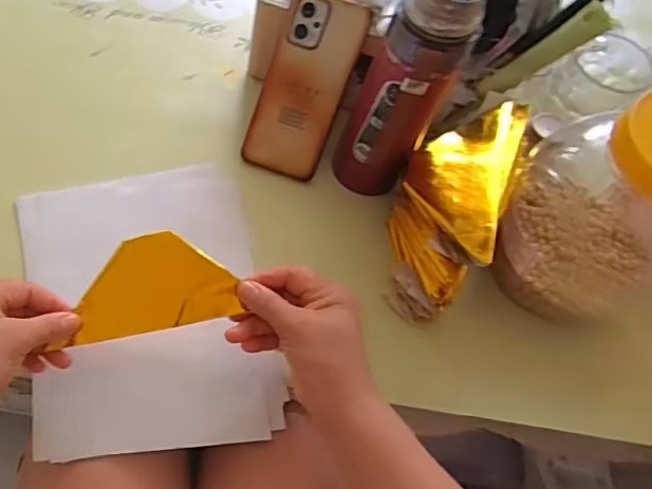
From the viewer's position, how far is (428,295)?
51.0 cm

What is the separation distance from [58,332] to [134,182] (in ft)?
0.608

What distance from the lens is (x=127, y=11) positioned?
2.156ft

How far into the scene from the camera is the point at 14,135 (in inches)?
23.13

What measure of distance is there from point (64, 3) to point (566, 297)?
0.600 metres

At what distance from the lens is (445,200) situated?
1.692 feet

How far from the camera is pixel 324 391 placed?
0.410m

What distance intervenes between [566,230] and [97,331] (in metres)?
0.404

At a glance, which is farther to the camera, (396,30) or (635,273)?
(635,273)

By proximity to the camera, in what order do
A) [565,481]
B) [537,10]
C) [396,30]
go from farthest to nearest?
1. [565,481]
2. [537,10]
3. [396,30]

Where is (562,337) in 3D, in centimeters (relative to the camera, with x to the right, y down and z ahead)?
(19.2, 8.1, 55.3)

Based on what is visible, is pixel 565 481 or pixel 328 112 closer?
pixel 328 112

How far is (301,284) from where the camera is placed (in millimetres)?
451

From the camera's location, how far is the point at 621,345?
55.8cm

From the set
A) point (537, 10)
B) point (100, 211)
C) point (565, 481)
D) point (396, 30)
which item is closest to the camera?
point (396, 30)

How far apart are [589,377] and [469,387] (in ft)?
0.318

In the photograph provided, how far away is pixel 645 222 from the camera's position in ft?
1.931

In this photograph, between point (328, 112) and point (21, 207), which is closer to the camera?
point (21, 207)

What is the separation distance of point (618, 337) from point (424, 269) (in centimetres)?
17.6

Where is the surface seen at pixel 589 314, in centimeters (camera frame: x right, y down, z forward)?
(20.9, 6.0, 54.7)

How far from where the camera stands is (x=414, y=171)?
0.546 m

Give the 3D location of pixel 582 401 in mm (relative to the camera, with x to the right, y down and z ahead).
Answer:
(207, 134, 549)
